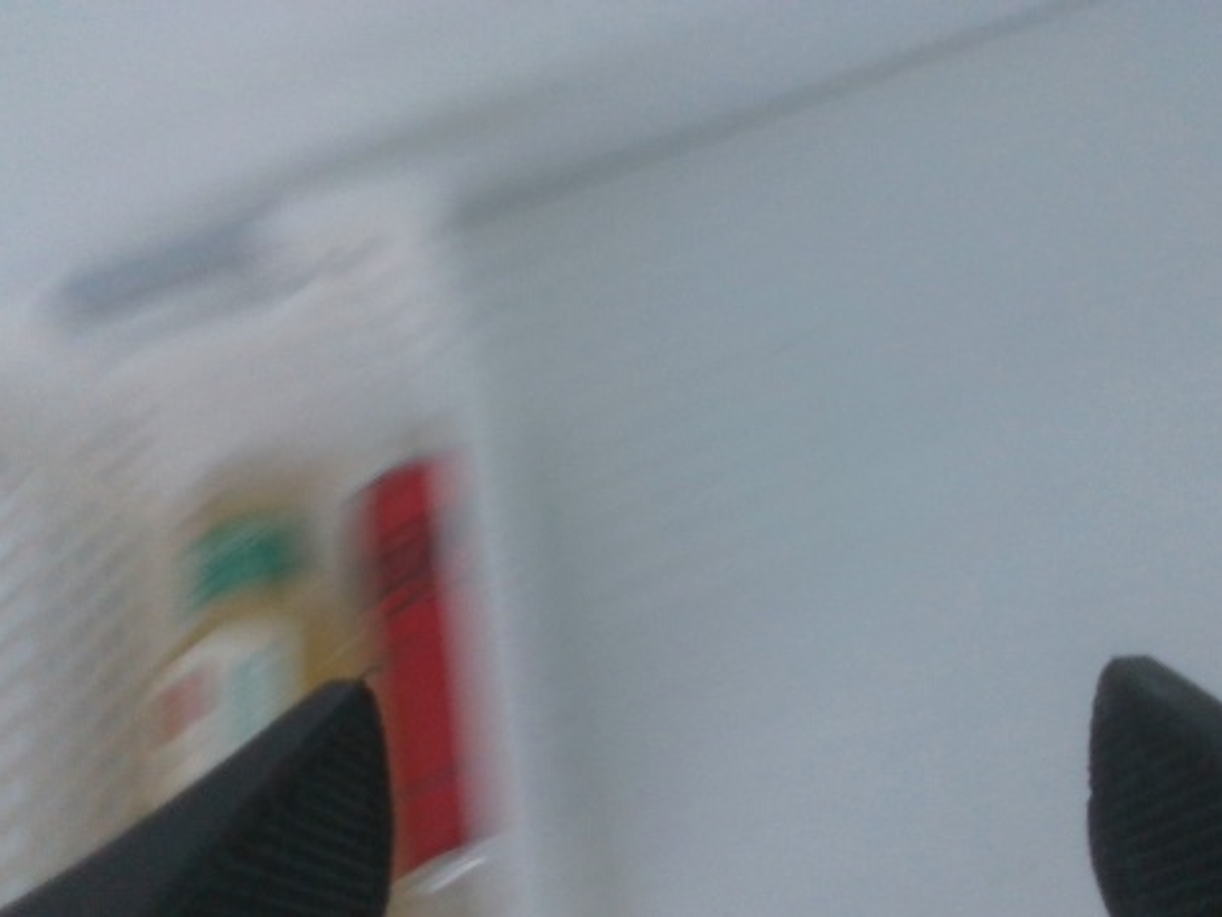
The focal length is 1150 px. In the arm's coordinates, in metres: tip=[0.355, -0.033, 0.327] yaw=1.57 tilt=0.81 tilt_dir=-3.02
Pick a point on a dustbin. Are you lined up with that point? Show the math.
Dustbin: at (36, 510)
Going straight down, the gripper lands at: (855, 903)
Gap right in the image ≈ -0.273 m
Gap up in the image ≈ 0.139 m
Image right, in the arm's axes = (cos(yaw), sin(yaw)) = (cos(1.57), sin(1.57)) = (0.001, 1.000)
Image up, in the arm's axes = (-sin(yaw), cos(yaw)) = (-1.000, 0.001)
Move = gap right * image right + gap up * image up = -0.273 * (0.001, 1.000) + 0.139 * (-1.000, 0.001) = (-0.139, -0.273) m
New position = tip + move = (0.355, -0.033) + (-0.139, -0.273) = (0.216, -0.306) m
Distance to move = sqrt((-0.139)^2 + (-0.273)^2) = 0.306 m
Lined up (within 0.02 m)? 0.306 >= 0.02, so no
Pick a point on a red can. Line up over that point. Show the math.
Red can: at (413, 648)
Going straight down, the gripper lands at: (855, 903)
Gap right in the image ≈ -0.146 m
Gap up in the image ≈ 0.089 m
Image right, in the arm's axes = (cos(yaw), sin(yaw)) = (cos(1.57), sin(1.57)) = (0.001, 1.000)
Image up, in the arm's axes = (-sin(yaw), cos(yaw)) = (-1.000, 0.001)
Move = gap right * image right + gap up * image up = -0.146 * (0.001, 1.000) + 0.089 * (-1.000, 0.001) = (-0.089, -0.146) m
New position = tip + move = (0.355, -0.033) + (-0.089, -0.146) = (0.266, -0.179) m
Distance to move = sqrt((-0.089)^2 + (-0.146)^2) = 0.171 m
Lined up before moving (within 0.02 m)? 0.171 >= 0.02, so no
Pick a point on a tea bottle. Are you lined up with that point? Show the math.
Tea bottle: at (230, 648)
Going straight down, the gripper lands at: (855, 903)
Gap right in the image ≈ -0.220 m
Gap up in the image ≈ 0.096 m
Image right, in the arm's axes = (cos(yaw), sin(yaw)) = (cos(1.57), sin(1.57)) = (0.001, 1.000)
Image up, in the arm's axes = (-sin(yaw), cos(yaw)) = (-1.000, 0.001)
Move = gap right * image right + gap up * image up = -0.220 * (0.001, 1.000) + 0.096 * (-1.000, 0.001) = (-0.096, -0.220) m
New position = tip + move = (0.355, -0.033) + (-0.096, -0.220) = (0.259, -0.253) m
Distance to move = sqrt((-0.096)^2 + (-0.220)^2) = 0.240 m
Lined up (within 0.02 m)? 0.240 >= 0.02, so no
